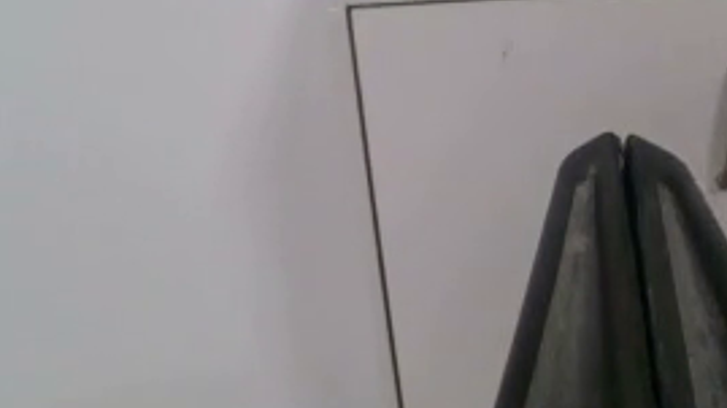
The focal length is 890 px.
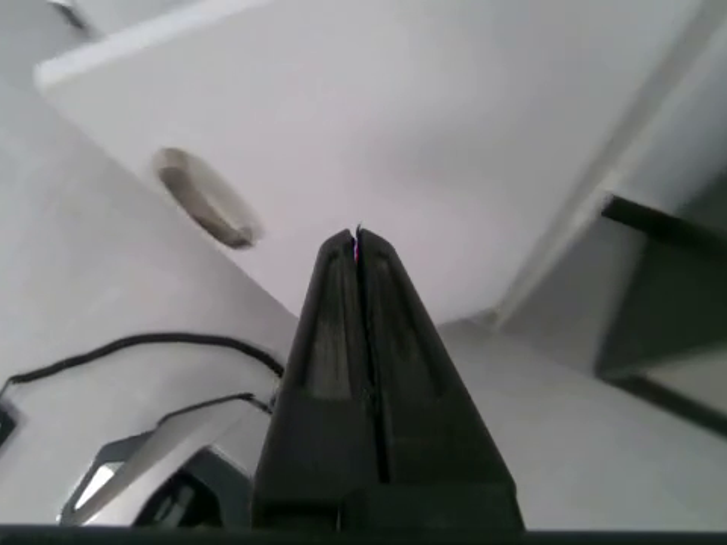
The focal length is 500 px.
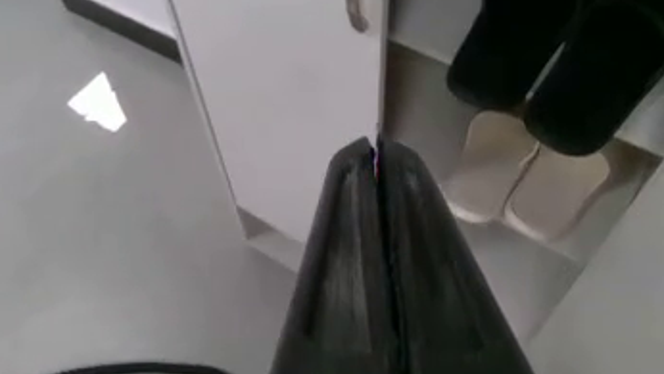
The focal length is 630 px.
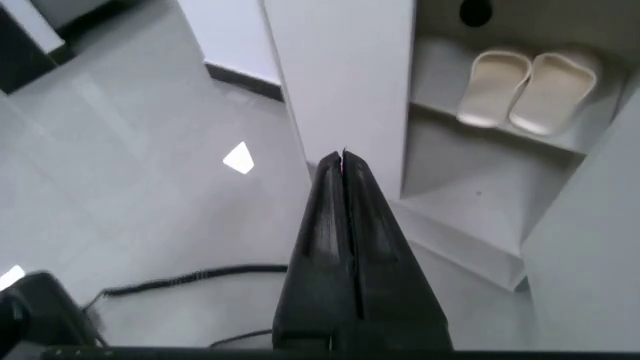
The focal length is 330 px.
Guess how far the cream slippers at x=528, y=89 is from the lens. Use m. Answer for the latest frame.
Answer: 0.539m
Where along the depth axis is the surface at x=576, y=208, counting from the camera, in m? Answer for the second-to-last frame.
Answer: 0.755m
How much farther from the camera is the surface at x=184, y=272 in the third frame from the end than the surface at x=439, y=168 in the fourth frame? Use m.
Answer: 0.316m
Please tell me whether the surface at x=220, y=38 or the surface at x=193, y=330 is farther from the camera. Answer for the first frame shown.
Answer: the surface at x=193, y=330
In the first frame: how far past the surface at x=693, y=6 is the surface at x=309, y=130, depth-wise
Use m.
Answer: 0.367m
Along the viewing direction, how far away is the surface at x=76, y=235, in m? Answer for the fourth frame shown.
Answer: 1.168m
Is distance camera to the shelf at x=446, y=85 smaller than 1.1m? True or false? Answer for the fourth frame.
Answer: true
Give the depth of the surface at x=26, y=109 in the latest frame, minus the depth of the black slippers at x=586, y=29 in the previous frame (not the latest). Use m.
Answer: 1.161m
